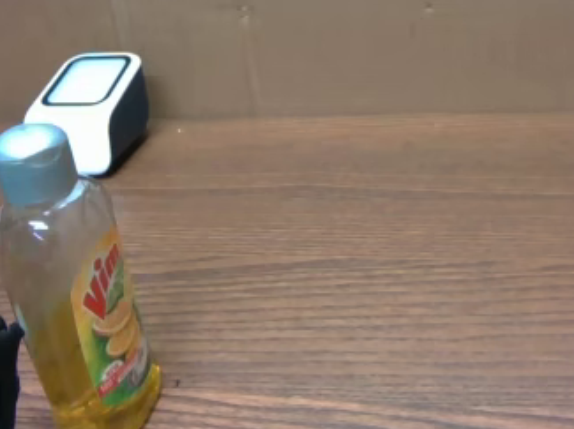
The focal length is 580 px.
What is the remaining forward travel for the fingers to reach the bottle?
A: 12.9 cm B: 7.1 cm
A
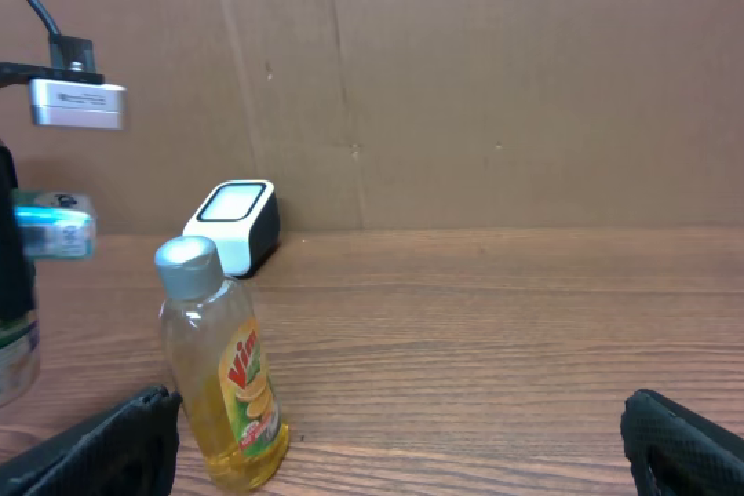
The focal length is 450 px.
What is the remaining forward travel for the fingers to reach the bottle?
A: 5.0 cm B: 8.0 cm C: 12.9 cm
C
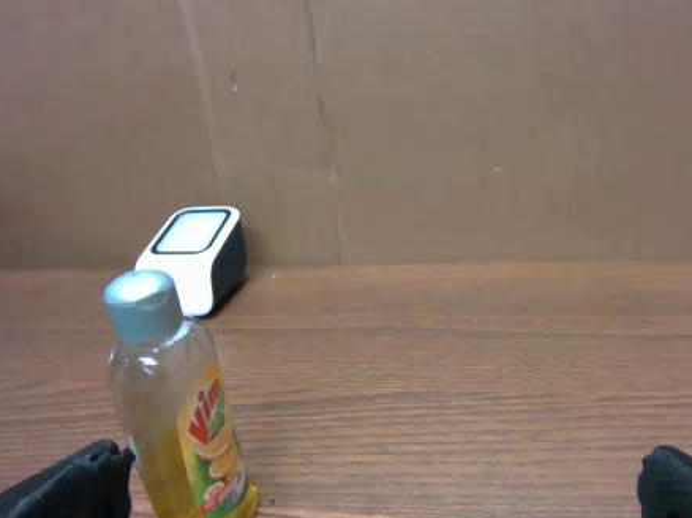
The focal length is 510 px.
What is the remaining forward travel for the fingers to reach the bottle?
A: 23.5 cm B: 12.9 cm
B
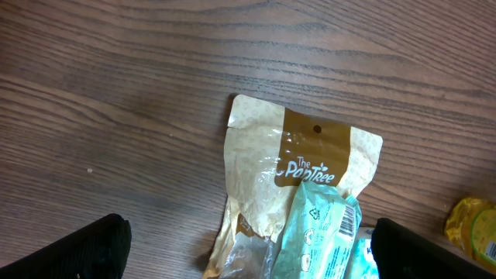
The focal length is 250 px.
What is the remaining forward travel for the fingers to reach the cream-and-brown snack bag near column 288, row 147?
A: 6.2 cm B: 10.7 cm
B
